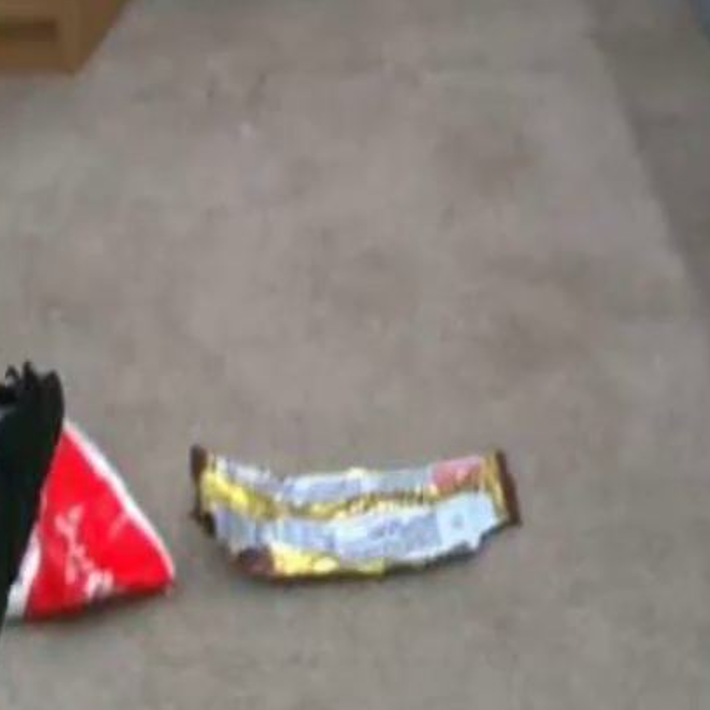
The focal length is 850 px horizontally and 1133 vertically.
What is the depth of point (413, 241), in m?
0.754
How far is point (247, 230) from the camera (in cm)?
78.4
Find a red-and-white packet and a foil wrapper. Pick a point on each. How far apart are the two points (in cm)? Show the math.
Red-and-white packet: pixel (87, 533), depth: about 49.7 cm
Foil wrapper: pixel (354, 515), depth: about 51.8 cm
Offset across the image: about 15.7 cm
Depth offset = 51.8 - 49.7 = 2.1 cm
Straight-line distance = sqrt(offset across the image^2 + depth offset^2) = sqrt(15.7^2 + 2.1^2) = 15.8 cm
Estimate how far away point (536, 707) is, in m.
0.434
